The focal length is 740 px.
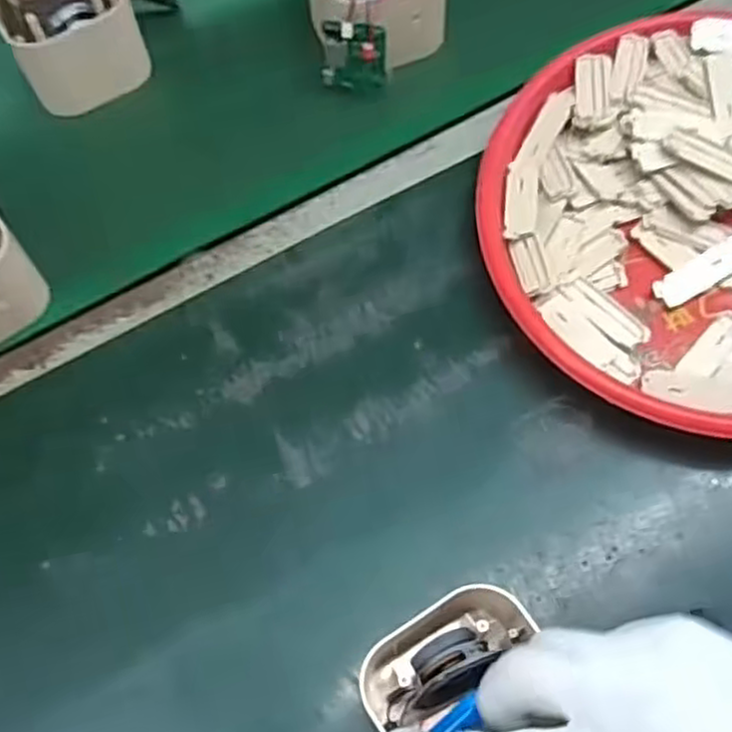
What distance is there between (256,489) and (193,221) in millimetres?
195

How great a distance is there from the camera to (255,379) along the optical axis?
465mm

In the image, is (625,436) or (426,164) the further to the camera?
(426,164)

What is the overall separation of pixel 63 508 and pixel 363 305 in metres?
0.222

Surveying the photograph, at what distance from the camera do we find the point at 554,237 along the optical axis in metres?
0.484

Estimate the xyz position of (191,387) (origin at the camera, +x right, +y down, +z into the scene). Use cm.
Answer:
(-10.8, 1.9, 46.1)

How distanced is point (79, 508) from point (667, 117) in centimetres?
43.4

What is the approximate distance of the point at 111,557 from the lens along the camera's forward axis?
1.363ft

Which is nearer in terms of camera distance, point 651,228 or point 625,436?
point 625,436

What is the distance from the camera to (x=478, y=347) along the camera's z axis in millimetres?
469

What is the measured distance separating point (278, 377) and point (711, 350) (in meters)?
0.260

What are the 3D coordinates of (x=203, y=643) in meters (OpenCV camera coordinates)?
(-0.092, 0.159, 0.393)

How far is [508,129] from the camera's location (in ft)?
1.669

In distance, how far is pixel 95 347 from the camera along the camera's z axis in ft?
1.594

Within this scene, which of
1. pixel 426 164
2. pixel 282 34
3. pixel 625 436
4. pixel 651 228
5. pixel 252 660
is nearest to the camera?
pixel 252 660

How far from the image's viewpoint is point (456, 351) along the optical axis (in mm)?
468

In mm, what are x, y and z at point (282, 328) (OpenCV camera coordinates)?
(-53, -17, 481)

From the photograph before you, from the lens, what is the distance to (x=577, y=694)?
27.2 cm

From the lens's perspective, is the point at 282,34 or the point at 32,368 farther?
the point at 282,34

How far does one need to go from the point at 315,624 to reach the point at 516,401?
17.8 centimetres

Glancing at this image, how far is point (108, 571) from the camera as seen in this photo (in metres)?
0.411

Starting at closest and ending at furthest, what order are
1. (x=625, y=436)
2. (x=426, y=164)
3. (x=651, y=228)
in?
(x=625, y=436), (x=651, y=228), (x=426, y=164)

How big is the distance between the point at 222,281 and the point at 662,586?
12.94 inches
